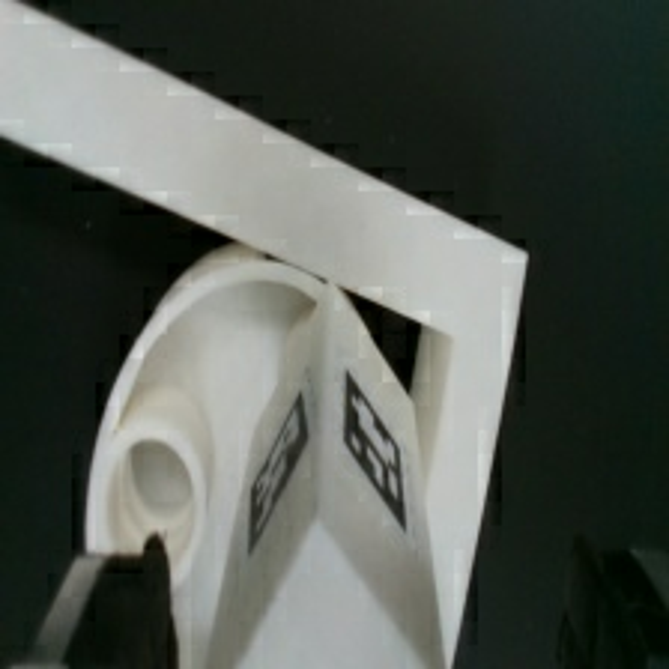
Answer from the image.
between pixel (452,234) and pixel (604,509) which is further from camera Answer: Pixel (604,509).
Tell me the distance between pixel (601,494) and pixel (31,294). Answer: 0.219 m.
Depth comparison between pixel (601,494) and pixel (126,204): which is farther? Answer: Pixel (601,494).
